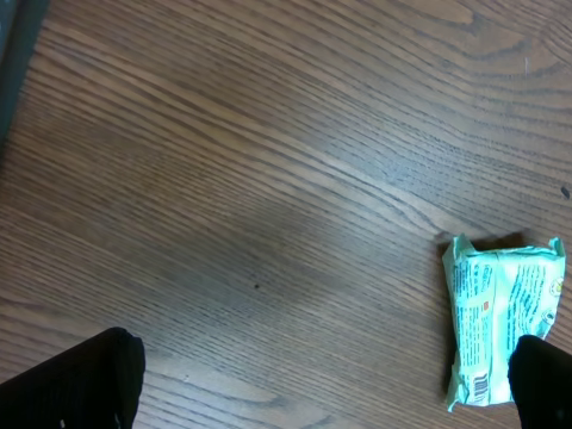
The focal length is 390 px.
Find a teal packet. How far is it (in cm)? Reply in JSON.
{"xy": [505, 281], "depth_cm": 23.8}
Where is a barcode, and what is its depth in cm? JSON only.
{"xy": [482, 380], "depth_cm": 25.1}
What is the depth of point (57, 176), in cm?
23.6
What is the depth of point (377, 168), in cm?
25.2
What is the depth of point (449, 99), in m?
0.251
